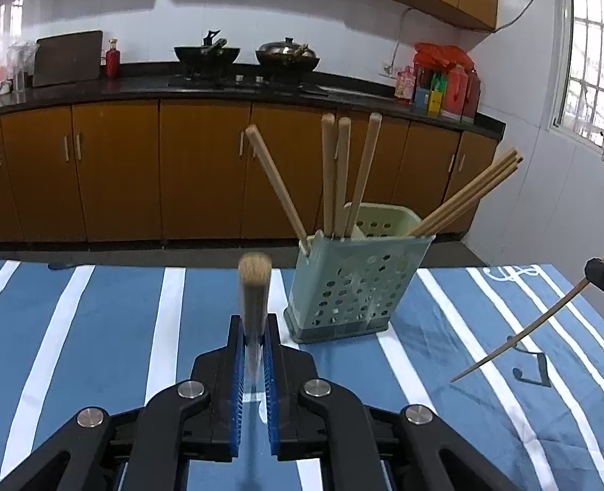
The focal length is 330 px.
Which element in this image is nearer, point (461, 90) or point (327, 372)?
point (327, 372)

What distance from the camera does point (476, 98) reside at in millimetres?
1800

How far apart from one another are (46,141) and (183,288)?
47.92 inches

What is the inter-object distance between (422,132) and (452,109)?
462mm

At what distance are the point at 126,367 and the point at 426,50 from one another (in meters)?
2.32

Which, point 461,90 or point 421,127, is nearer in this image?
point 421,127

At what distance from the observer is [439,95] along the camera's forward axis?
1841 mm

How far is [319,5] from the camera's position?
5.146ft

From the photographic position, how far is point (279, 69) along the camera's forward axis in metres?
1.43

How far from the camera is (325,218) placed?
269 millimetres

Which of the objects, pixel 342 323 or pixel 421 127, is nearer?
pixel 342 323

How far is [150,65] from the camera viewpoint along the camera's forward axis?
146.5cm

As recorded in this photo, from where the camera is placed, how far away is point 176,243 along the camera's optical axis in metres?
1.57

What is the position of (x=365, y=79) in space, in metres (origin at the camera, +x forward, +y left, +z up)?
(1.902, -0.442, 1.061)

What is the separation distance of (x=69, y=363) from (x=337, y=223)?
30.3cm

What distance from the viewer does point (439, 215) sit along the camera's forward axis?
0.31 meters

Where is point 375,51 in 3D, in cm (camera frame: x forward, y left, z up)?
(181.3, -51.4, 124.0)

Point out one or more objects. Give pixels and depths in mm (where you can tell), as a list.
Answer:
- pale green perforated holder (353, 291): 340 mm
- single chopstick (254, 302)
- blue-and-white striped tabletop (44, 349): 260 mm
